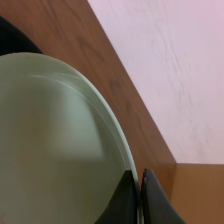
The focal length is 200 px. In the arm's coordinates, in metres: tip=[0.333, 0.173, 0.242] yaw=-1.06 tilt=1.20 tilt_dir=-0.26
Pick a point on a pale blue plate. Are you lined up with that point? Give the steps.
Pale blue plate: at (29, 144)
Going straight down, the gripper lands at: (17, 180)
Error right in the picture ~ 0.000 m
Error up in the picture ~ 0.024 m
Picture right, in the arm's axes = (cos(yaw), sin(yaw)) = (cos(-1.06), sin(-1.06)) = (0.489, -0.872)
Picture up, in the arm's axes = (-sin(yaw), cos(yaw)) = (0.872, 0.489)
Move = error right * picture right + error up * picture up = 0.000 * (0.489, -0.872) + 0.024 * (0.872, 0.489) = (0.021, 0.012) m
Target = tip + move = (0.333, 0.173) + (0.021, 0.012) = (0.354, 0.185) m
Distance to move = sqrt(0.021**2 + 0.012**2) = 0.024 m
Lined up (within 0.02 m)? 0.024 >= 0.02, so no
